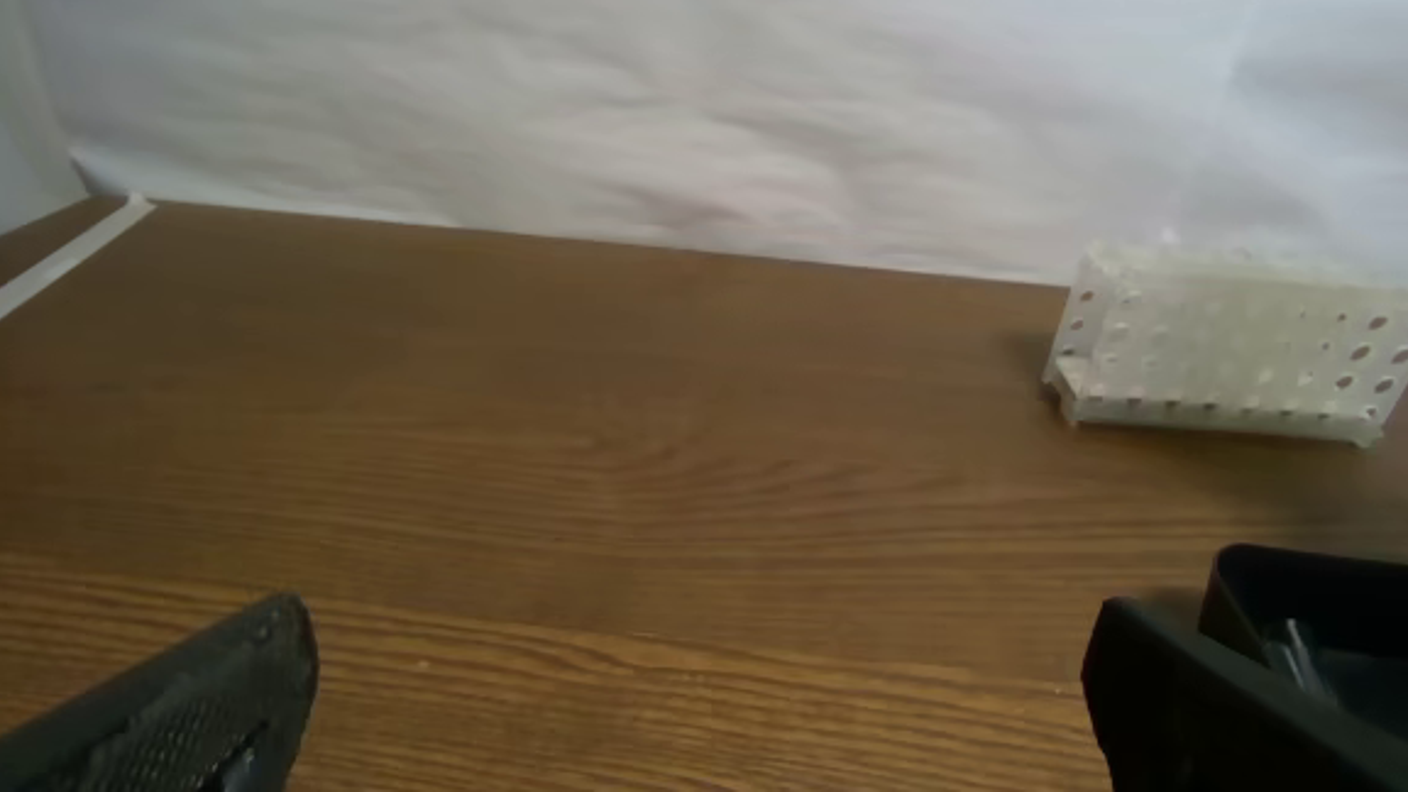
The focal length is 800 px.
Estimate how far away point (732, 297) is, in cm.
57.3
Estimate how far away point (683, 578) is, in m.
0.339
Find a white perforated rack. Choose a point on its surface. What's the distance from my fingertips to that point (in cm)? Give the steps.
Where the fingertips would meet: pixel (696, 647), depth ≈ 9.6 cm
White perforated rack: pixel (1208, 341), depth ≈ 43.7 cm
Forward = object depth - fingertip depth = 43.7 - 9.6 = 34.1 cm
Right of the fingertips ≈ 28.6 cm
Down from the fingertips ≈ -4.3 cm
Straight-line distance = √(forward² + right² + down²) = √(34.1² + 28.6² + (-4.3)²) = 44.7 cm
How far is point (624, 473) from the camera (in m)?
0.396
